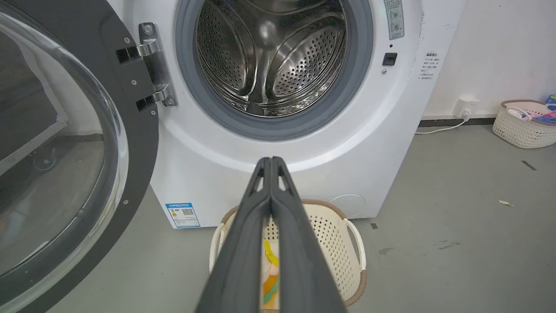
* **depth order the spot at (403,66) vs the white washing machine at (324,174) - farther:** The white washing machine at (324,174).
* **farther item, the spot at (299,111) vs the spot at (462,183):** The spot at (462,183).
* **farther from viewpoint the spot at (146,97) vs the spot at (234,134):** The spot at (234,134).
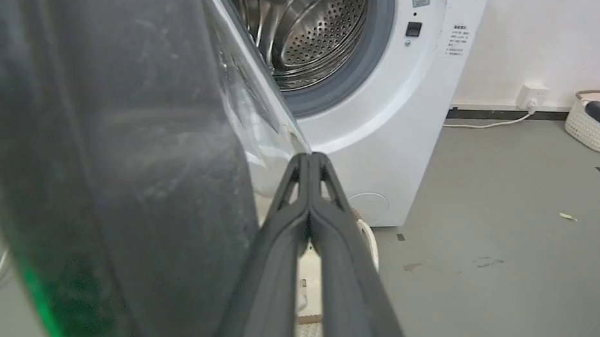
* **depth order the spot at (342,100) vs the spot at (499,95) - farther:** The spot at (499,95).
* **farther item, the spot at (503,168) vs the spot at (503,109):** The spot at (503,109).
